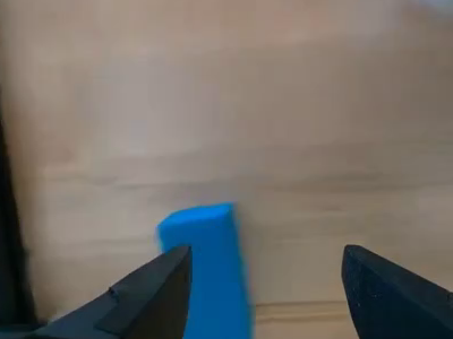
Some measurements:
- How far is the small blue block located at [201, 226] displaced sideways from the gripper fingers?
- left 0.028 m
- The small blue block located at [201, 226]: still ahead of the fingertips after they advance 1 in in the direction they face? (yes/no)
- yes
